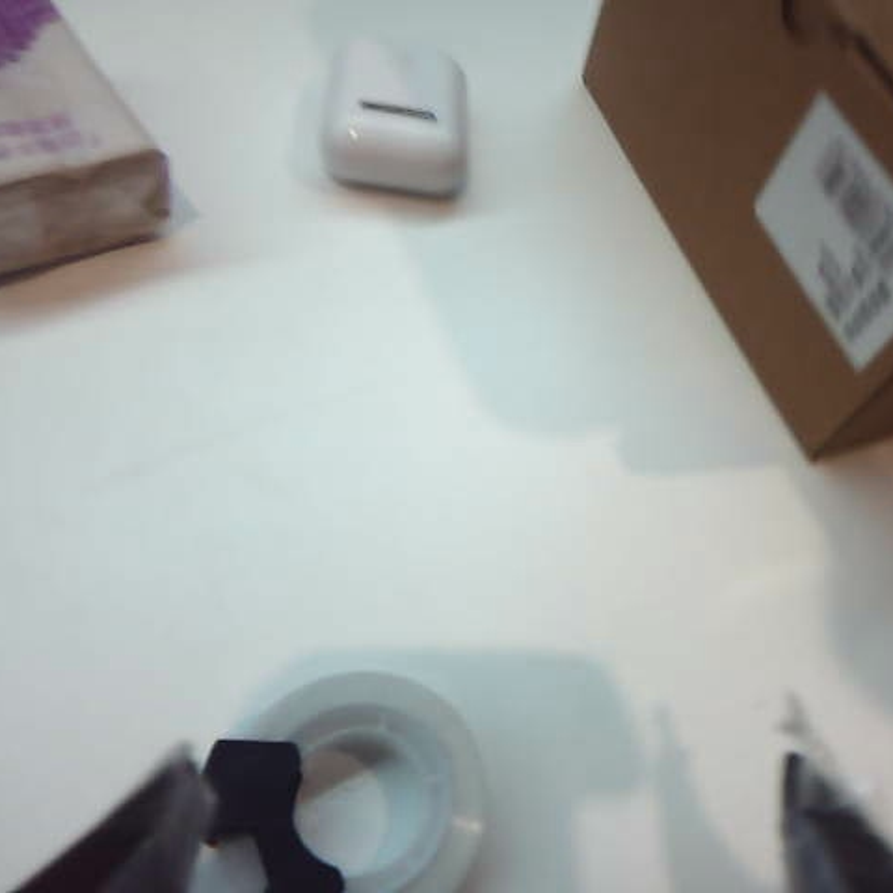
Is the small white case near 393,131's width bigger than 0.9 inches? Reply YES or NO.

YES

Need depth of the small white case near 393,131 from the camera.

23.6 centimetres

